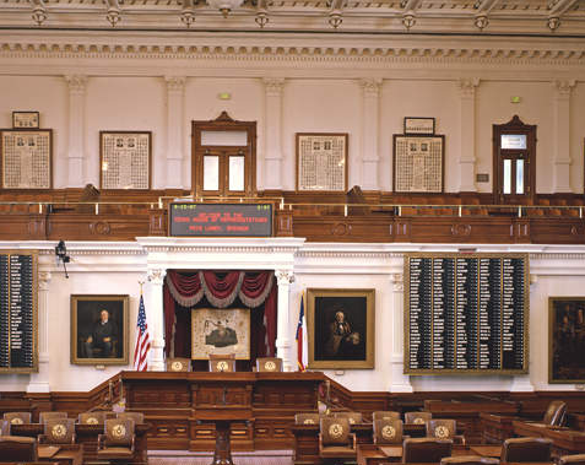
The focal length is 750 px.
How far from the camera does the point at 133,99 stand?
18.1 metres

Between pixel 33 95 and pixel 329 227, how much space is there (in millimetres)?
8143

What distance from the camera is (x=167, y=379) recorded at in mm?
12182

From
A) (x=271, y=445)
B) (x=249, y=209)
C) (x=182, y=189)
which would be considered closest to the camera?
(x=271, y=445)

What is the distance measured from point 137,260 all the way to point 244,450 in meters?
5.03

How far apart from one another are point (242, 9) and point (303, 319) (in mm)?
7654

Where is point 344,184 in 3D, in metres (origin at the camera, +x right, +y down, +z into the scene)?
(1.25, -1.18, 18.46)

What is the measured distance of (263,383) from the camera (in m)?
12.5

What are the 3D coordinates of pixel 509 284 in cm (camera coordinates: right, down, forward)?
(439, 103, 1557)

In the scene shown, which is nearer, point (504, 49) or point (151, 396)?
point (151, 396)

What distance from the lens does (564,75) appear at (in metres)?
18.8

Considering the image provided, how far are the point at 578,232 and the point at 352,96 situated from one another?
6.17 metres

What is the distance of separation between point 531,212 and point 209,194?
301 inches

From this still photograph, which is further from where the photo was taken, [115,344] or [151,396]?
[115,344]

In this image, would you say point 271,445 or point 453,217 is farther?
point 453,217

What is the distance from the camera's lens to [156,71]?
59.4 ft

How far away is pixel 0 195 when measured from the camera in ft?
57.2

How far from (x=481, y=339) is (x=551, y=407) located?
3627 mm

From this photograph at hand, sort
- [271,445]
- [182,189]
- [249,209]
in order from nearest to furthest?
[271,445] → [249,209] → [182,189]

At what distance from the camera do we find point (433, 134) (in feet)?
61.3

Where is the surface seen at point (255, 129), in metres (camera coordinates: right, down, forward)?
(-0.91, -2.53, 18.31)

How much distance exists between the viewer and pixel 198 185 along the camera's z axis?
18.2 meters

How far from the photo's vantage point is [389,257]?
15.6 metres
